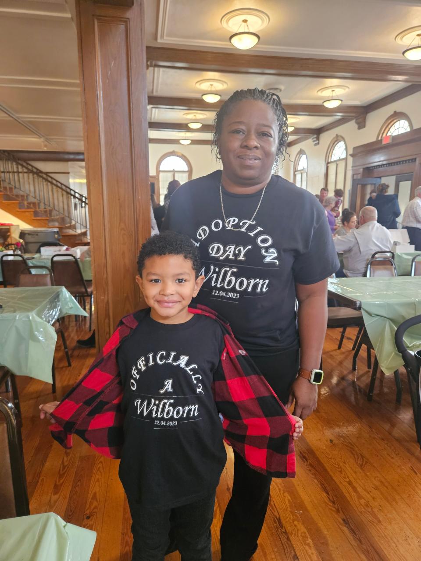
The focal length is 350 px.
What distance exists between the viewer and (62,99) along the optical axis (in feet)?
18.9

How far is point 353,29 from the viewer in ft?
12.8

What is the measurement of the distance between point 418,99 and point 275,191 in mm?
6517

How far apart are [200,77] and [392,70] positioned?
282cm

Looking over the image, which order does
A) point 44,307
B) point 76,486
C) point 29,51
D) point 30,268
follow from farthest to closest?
point 29,51 > point 30,268 > point 44,307 > point 76,486

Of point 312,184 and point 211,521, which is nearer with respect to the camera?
point 211,521

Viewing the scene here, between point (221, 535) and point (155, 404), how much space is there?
0.72 m

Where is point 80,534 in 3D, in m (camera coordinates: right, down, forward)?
(-0.21, 0.42, 0.58)

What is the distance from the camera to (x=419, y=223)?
518cm

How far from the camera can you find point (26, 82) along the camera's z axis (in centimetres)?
500

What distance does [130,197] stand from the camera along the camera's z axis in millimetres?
1516

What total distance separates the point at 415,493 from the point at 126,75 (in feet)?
7.41

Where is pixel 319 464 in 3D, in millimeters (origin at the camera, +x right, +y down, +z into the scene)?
(570, 963, 1842)

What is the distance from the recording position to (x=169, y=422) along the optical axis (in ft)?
3.04

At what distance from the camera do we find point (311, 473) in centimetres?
178

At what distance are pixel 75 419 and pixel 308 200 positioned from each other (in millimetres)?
907

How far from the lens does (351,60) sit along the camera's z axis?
4.79 meters

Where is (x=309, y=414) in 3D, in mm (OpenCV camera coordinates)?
(315, 426, 1119)

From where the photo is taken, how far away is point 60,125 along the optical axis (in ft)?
24.5

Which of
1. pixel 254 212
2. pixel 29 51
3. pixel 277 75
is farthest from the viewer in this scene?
pixel 277 75

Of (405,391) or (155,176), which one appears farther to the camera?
(155,176)

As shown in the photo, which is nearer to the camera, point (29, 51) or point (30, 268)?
point (30, 268)

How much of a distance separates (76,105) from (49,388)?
516 centimetres
